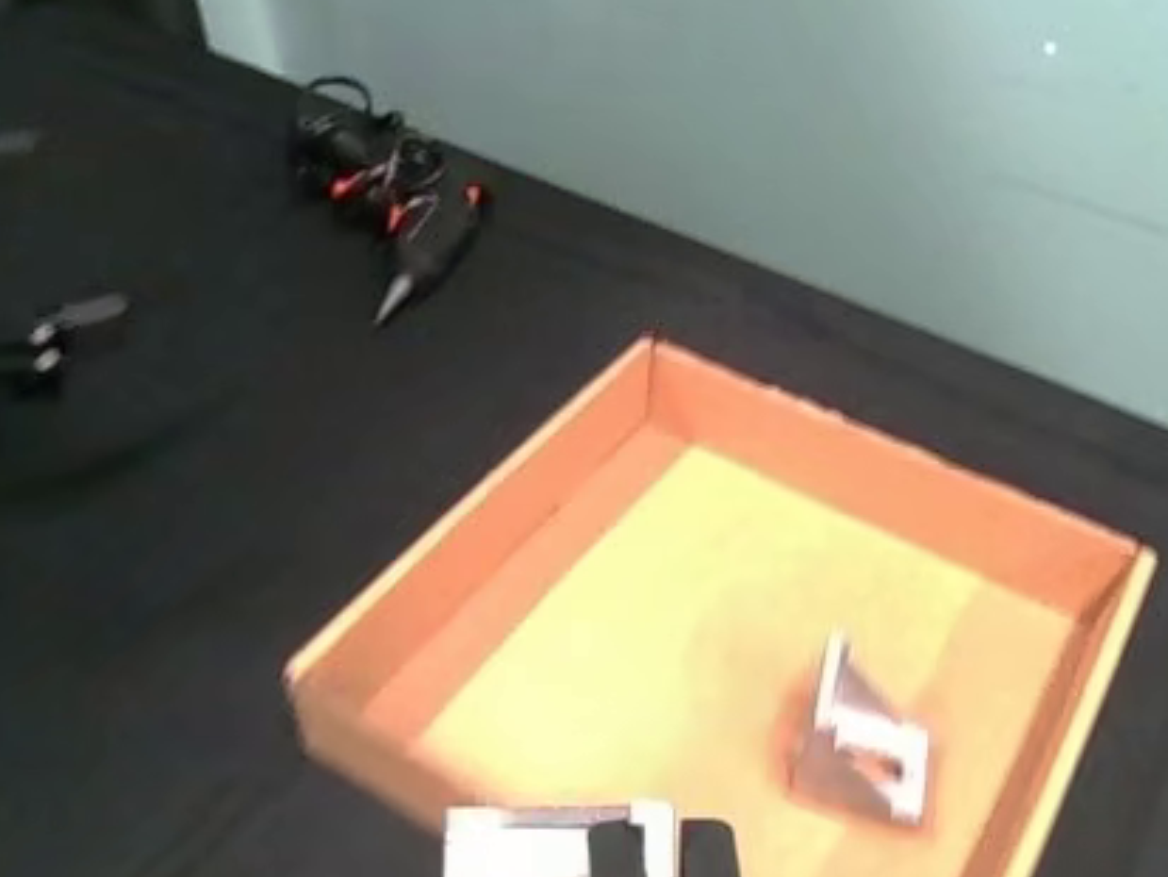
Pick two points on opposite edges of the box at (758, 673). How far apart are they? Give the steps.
True span ~ 20.1 cm
Edge pixels: (428, 534), (1058, 800)
Span in the image = sqrt((1058 - 428)**2 + (800 - 534)**2) = 684 px
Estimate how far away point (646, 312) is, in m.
0.525
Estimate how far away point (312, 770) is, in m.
0.342
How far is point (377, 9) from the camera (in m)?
1.009
